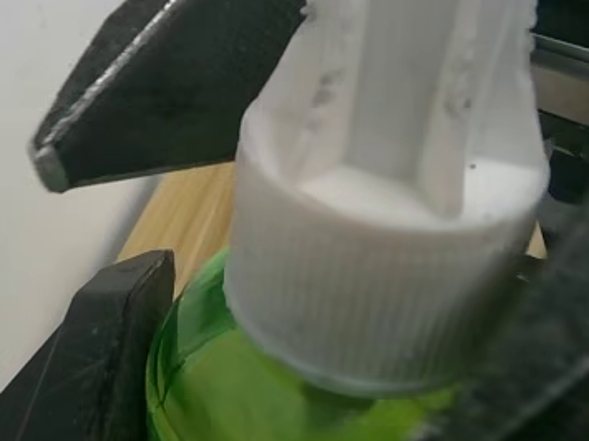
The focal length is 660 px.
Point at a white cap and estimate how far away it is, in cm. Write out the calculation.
Location: (394, 168)
Opposite edges: (258, 96), (537, 124)
Apparent size = √((537 - 258)² + (124 - 96)²) = 280 px
Real size ≈ 2.4 cm
Distance from the camera = focal length · real size / apparent size = 660 · 2.4 / 280 = 5.7 cm
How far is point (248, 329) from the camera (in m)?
0.06
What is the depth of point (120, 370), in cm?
6.3
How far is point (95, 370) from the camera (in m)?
0.06
